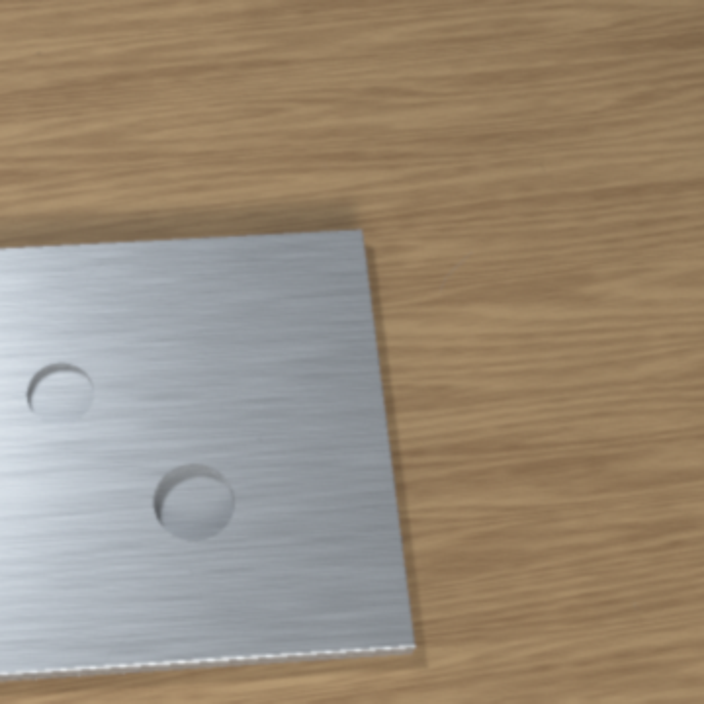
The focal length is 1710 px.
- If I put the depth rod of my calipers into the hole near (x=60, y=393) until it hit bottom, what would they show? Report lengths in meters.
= 0.005
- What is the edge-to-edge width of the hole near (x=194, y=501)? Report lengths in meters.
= 0.037
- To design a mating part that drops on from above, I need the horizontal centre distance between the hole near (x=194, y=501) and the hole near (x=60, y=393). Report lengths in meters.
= 0.082
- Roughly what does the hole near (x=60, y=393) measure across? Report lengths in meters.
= 0.031
